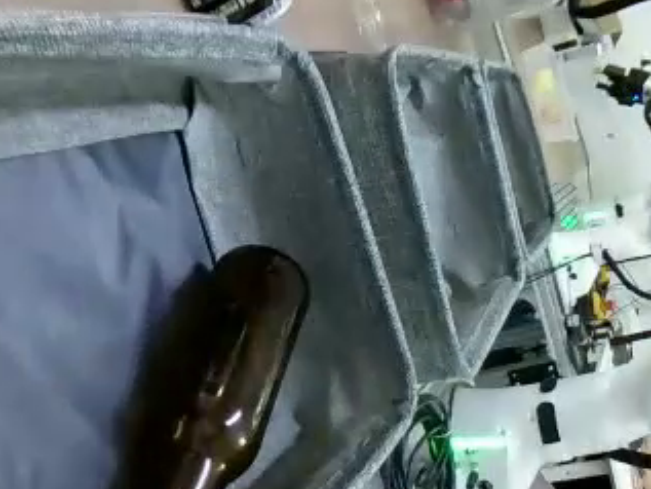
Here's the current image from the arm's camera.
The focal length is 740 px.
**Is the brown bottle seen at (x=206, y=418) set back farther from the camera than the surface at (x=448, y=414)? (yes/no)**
No.

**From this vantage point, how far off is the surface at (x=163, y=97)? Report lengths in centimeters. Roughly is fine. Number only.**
39

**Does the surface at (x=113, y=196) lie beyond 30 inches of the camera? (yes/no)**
No.

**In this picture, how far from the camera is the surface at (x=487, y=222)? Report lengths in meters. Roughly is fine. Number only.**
0.72

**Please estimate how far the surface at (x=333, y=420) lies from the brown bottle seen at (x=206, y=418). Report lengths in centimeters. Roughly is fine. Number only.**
12

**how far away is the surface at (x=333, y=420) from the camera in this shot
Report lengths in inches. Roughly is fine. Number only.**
17

